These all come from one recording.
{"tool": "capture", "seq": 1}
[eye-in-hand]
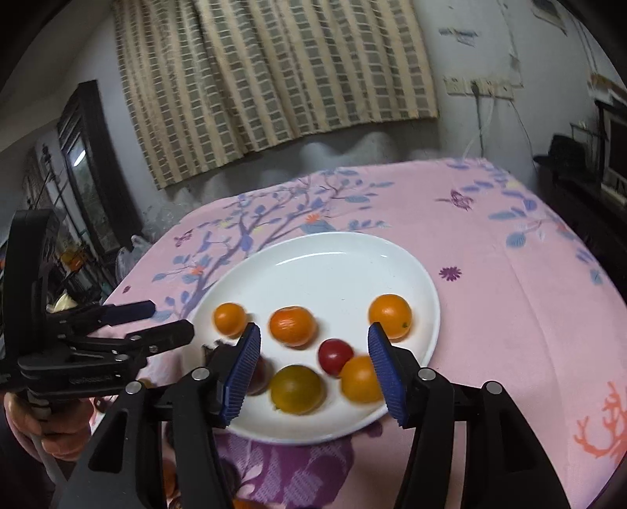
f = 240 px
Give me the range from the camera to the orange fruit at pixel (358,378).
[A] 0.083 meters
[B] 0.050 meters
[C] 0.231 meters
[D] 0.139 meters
[D]
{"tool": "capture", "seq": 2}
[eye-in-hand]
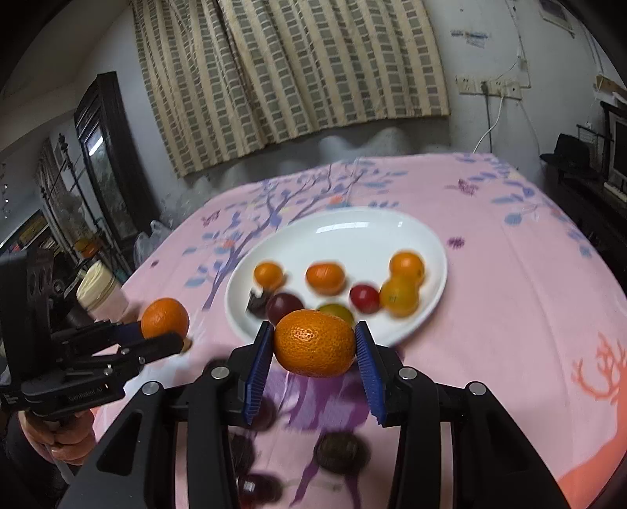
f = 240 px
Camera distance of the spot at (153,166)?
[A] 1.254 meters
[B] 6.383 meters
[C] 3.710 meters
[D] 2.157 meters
[A]
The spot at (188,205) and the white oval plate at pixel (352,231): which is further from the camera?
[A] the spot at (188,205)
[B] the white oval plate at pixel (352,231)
[A]
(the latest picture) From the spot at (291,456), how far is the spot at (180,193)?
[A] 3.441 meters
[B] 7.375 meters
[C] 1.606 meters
[C]
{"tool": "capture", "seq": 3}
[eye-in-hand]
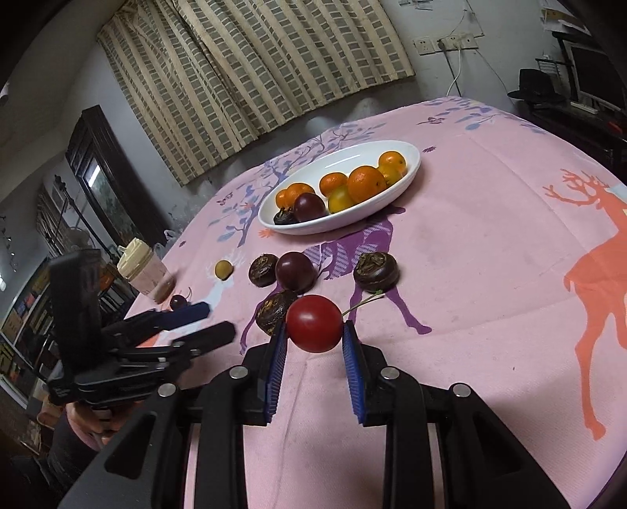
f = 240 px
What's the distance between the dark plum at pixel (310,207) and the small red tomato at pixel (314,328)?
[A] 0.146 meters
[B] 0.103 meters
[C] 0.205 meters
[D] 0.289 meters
[C]
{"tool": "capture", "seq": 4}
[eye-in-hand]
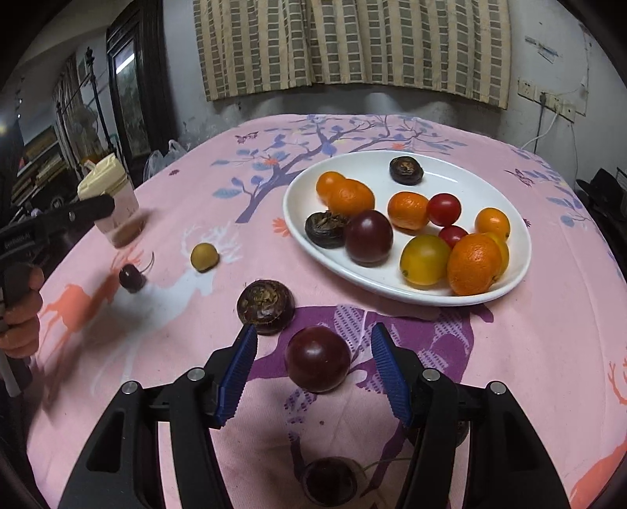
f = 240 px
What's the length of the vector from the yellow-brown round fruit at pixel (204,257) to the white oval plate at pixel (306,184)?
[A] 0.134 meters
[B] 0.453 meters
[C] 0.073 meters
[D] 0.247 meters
[A]
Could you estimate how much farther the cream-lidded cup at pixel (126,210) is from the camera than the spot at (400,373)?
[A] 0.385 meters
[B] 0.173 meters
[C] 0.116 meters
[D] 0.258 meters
[B]
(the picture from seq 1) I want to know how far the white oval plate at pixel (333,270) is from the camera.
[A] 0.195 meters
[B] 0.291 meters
[B]
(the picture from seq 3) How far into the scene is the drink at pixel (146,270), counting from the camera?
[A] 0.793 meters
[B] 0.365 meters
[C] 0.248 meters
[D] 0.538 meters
[B]
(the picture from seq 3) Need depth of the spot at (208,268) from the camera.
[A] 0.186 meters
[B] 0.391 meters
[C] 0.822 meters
[B]
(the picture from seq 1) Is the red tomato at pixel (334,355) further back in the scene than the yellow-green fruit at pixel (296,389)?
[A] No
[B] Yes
[B]
